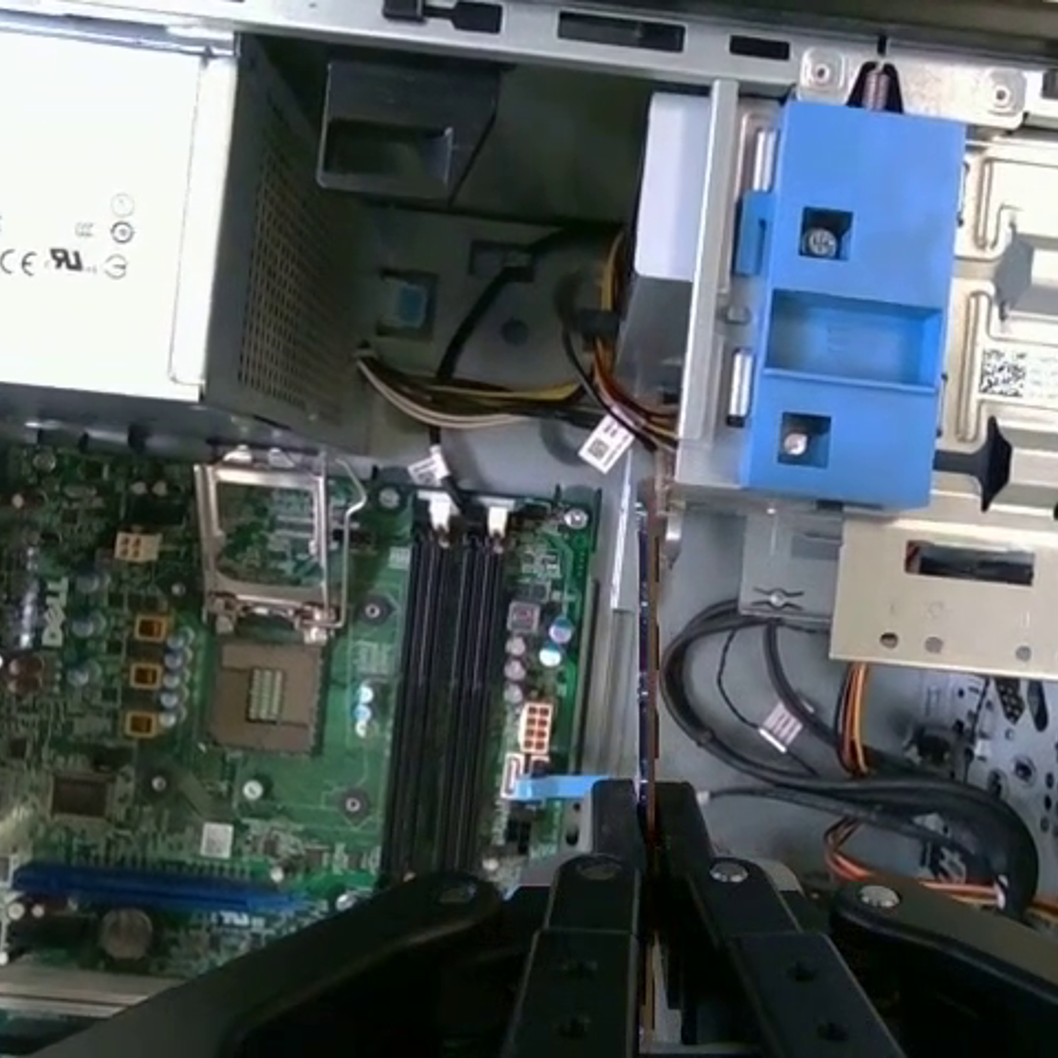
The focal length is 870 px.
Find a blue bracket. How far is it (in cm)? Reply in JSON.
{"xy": [845, 243], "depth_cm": 18.3}
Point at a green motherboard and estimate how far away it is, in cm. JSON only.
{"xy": [184, 776], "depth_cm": 33.2}
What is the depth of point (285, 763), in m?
0.333
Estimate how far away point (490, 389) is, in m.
0.336
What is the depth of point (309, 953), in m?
0.091
